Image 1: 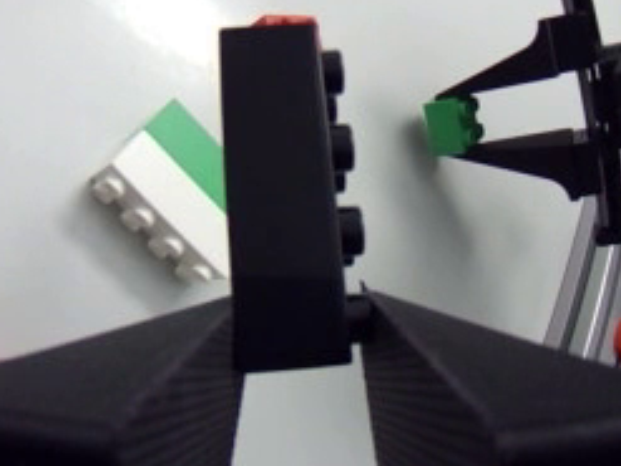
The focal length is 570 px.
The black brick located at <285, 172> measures 0.023 meters across.
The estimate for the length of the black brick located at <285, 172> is 0.071 meters.
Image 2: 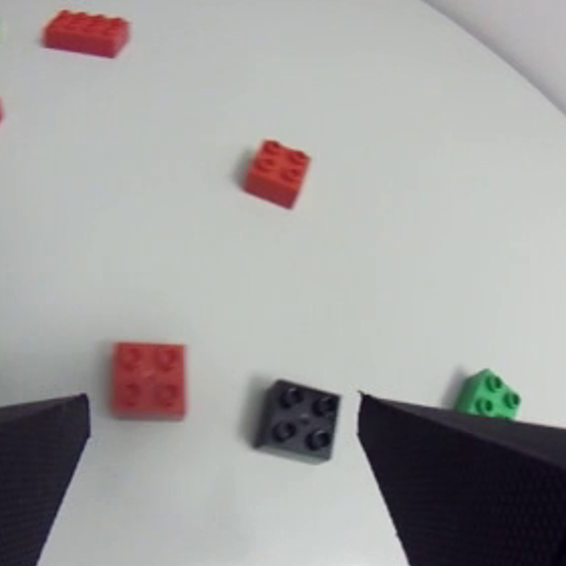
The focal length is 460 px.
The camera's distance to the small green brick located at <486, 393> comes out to 0.215 meters.
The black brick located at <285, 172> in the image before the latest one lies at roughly 0.112 meters from the camera.
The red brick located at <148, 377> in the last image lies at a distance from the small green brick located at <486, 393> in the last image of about 0.175 meters.
